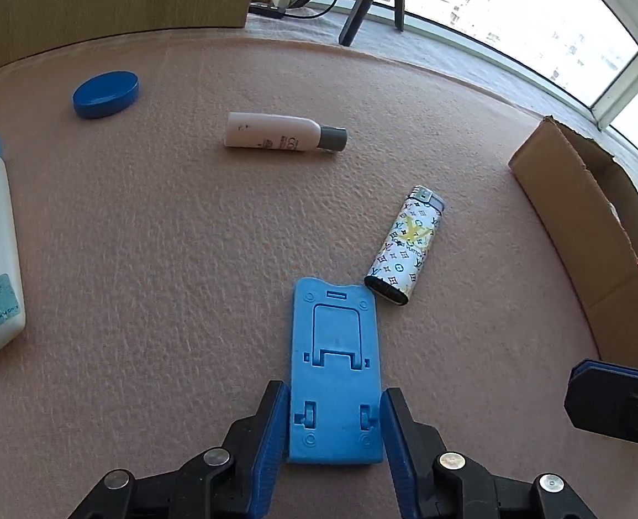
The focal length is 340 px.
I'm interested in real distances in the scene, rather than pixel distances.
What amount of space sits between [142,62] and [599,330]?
422mm

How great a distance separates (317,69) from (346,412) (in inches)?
10.94

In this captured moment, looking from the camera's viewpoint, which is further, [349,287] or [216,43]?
[216,43]

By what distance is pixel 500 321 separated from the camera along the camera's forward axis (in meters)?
0.171

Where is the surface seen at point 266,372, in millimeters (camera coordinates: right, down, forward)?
(-21, 43, 126)

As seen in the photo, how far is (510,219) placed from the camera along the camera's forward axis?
22.9 cm

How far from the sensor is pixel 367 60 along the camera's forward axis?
31.8cm

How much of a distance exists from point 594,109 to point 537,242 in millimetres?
883

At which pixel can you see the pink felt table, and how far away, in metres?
(156,236), 0.146 metres

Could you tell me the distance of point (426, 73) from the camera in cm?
34.6

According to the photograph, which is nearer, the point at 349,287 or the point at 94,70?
the point at 349,287

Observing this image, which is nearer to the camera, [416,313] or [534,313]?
[416,313]

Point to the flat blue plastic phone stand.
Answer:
[334, 369]

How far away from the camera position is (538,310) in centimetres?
18.6

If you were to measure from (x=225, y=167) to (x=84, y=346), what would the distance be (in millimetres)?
116

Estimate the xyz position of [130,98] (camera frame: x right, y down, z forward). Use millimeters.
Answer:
(-130, -116, 191)

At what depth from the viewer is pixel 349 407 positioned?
0.118m

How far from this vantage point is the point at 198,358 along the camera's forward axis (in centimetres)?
12.2

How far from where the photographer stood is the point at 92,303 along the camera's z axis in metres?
0.121
